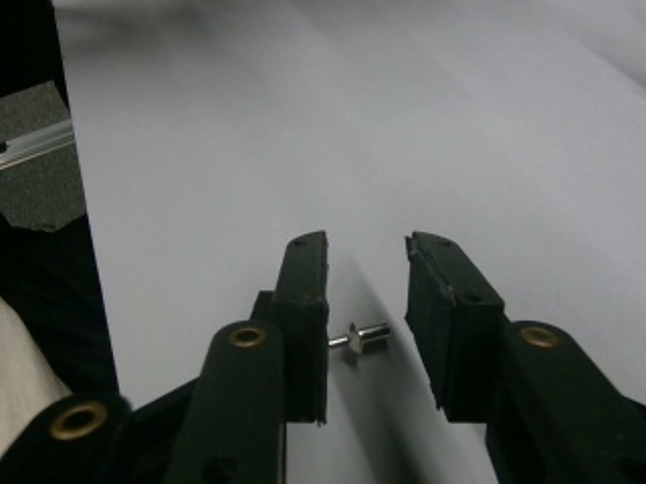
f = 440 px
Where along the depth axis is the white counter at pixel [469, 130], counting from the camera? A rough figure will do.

The depth is 16 cm.

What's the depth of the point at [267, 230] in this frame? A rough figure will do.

The camera is 14 cm from the point at [267, 230].

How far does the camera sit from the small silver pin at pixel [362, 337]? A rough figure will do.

I'd estimate 12 cm.

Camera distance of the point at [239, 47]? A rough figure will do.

20 cm, roughly.

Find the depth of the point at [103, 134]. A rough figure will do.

Depth: 18 cm.

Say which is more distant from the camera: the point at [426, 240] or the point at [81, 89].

Looks like the point at [81, 89].

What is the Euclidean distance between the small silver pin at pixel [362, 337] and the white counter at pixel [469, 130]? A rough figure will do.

Straight line: 9 cm.

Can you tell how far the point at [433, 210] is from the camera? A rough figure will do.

Around 14 cm.

